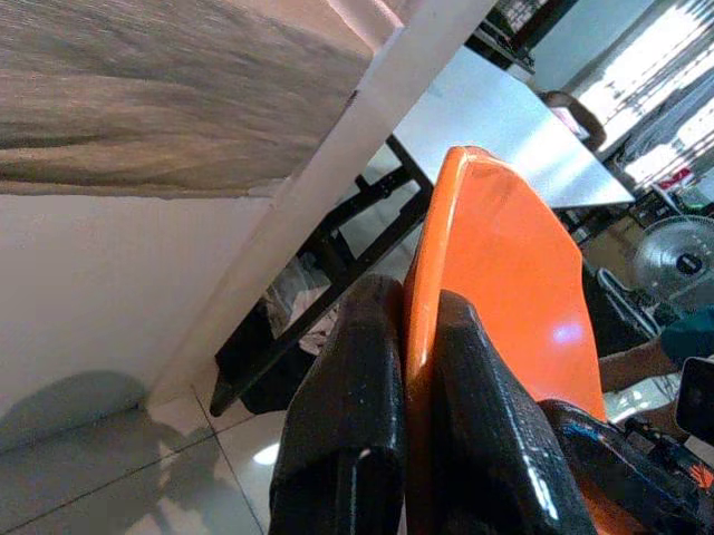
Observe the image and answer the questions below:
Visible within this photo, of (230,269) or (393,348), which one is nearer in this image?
(393,348)

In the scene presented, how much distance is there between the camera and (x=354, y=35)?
1.361 ft

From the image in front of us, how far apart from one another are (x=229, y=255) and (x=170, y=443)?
19.11 inches

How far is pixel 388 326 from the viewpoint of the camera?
0.246 ft

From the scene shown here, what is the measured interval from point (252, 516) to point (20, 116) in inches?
33.46

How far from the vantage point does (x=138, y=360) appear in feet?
2.461

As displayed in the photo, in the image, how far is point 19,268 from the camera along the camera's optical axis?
0.412 meters

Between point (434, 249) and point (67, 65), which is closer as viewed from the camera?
point (434, 249)

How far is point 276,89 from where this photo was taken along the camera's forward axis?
14.93 inches

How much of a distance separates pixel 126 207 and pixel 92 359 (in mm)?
343

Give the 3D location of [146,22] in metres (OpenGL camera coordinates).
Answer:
(-0.129, 0.147, -0.270)

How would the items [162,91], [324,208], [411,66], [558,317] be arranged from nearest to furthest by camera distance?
[558,317] < [162,91] < [411,66] < [324,208]

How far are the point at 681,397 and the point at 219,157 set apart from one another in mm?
387

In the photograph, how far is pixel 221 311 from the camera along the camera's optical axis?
76.4 cm

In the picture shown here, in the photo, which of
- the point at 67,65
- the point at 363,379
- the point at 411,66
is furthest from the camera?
the point at 411,66

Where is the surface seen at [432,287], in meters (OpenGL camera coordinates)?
(0.011, -0.003, -0.076)

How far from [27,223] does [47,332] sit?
0.215 m

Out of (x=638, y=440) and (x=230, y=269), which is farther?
(x=230, y=269)

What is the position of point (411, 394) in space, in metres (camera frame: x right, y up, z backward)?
(0.007, -0.019, -0.069)

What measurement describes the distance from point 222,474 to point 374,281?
957 millimetres

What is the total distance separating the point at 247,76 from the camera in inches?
13.76

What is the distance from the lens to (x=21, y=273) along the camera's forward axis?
420mm

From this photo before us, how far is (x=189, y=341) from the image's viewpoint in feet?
2.612
